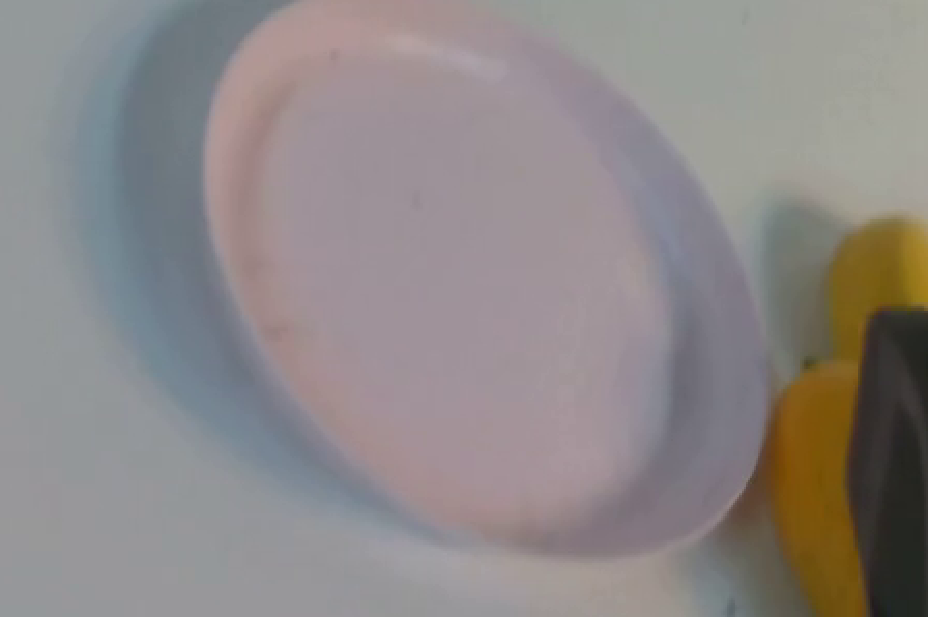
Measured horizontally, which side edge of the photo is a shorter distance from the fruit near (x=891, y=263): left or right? right
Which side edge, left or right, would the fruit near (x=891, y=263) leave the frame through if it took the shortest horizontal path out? right
